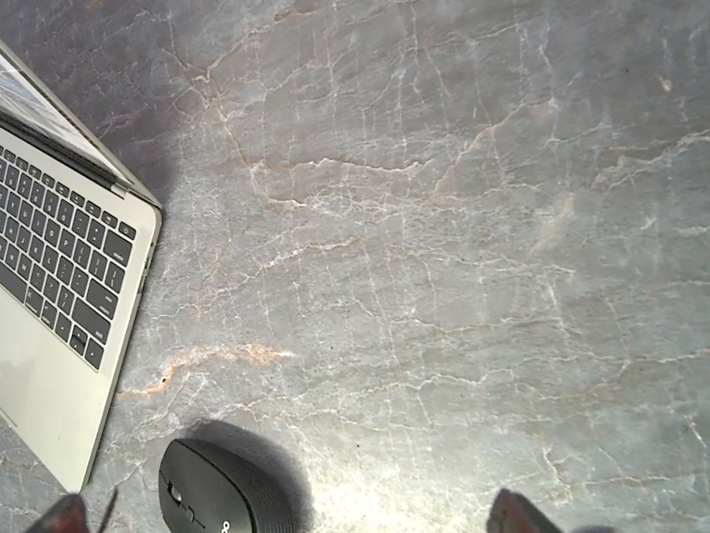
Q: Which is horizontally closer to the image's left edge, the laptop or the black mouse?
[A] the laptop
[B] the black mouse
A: A
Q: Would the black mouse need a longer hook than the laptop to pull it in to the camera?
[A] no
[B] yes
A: A
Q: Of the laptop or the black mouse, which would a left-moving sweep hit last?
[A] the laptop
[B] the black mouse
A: A
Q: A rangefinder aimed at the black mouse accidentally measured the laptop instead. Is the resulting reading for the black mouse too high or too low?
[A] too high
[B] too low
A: A
